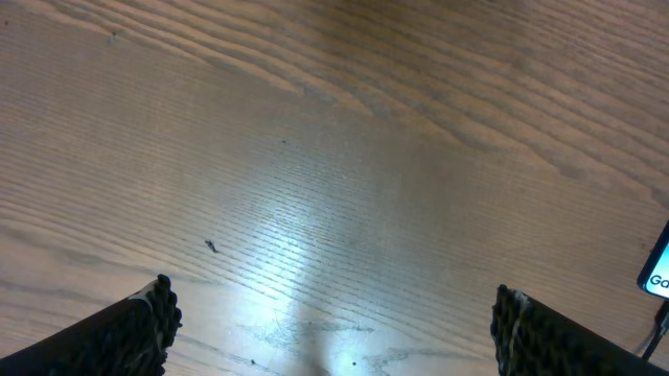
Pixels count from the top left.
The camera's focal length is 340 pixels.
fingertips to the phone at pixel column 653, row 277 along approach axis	0.156 m
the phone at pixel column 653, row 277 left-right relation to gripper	right
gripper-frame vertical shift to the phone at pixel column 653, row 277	down 0.124 m
